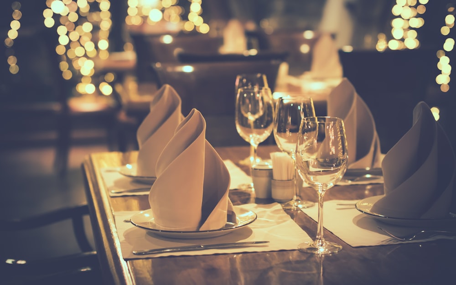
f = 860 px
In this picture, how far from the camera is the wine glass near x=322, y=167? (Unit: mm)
~1332 mm
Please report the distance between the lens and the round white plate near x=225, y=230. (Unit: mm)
~1361 mm
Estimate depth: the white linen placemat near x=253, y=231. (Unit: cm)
~141.3 cm
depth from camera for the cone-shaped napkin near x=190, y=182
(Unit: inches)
~54.2 in
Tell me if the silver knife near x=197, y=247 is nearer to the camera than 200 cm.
Yes
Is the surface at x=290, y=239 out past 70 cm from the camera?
Yes
